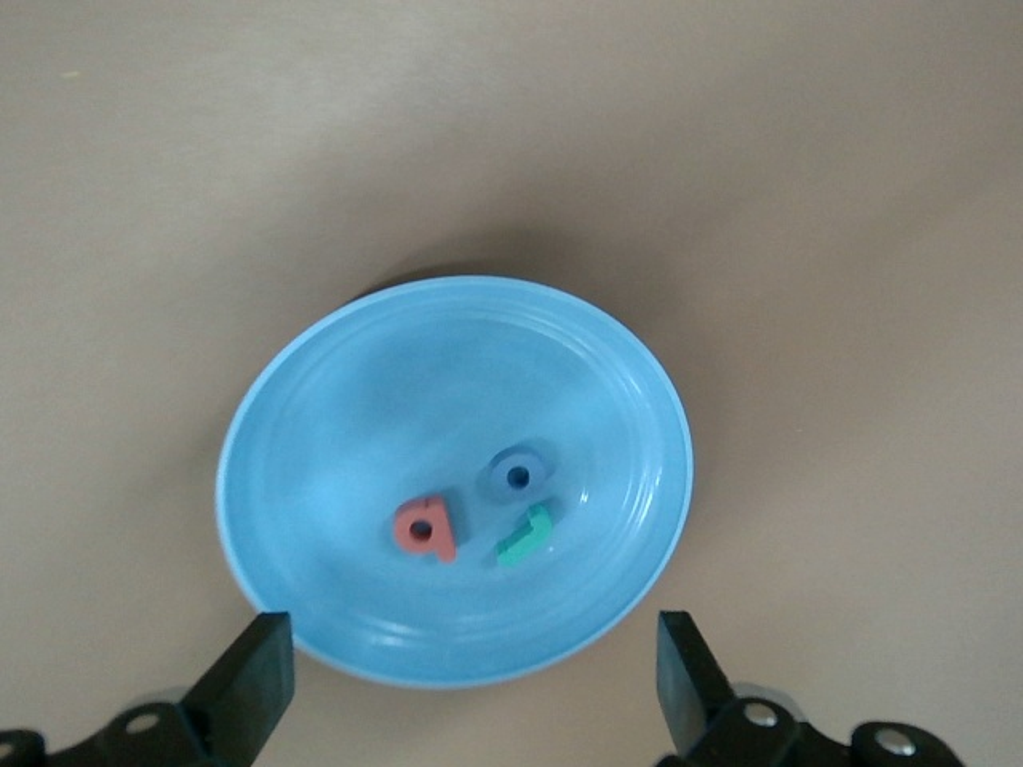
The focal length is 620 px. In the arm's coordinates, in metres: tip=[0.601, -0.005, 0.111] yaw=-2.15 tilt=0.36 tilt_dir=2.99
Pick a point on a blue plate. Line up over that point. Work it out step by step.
Blue plate: at (491, 395)
Going straight down, the gripper lands at: (450, 434)
Offset right in the image ≈ 0.018 m
Offset up in the image ≈ 0.016 m
Image right, in the arm's axes = (cos(yaw), sin(yaw)) = (cos(-2.15), sin(-2.15)) = (-0.547, -0.837)
Image up, in the arm's axes = (-sin(yaw), cos(yaw)) = (0.837, -0.547)
Move = offset right × image right + offset up × image up = 0.018 × (-0.547, -0.837) + 0.016 × (0.837, -0.547) = (0.004, -0.024) m
New position = tip + move = (0.601, -0.005) + (0.004, -0.024) = (0.605, -0.029) m
Distance to move = √(0.004² + (-0.024)²) = 0.024 m
Lined up before moving (within 0.02 m)? 0.024 ≥ 0.02, so no
